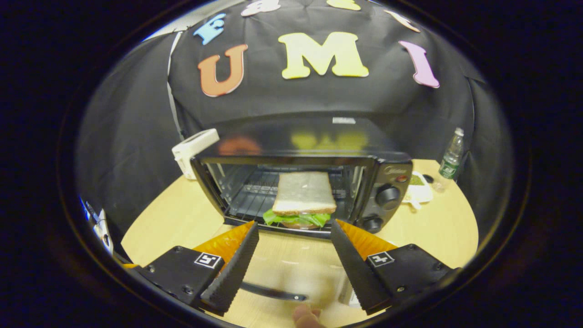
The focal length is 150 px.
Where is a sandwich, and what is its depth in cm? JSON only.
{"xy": [304, 205], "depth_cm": 25.7}
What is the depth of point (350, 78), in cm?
46.0
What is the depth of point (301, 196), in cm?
28.1
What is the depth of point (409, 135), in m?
0.504
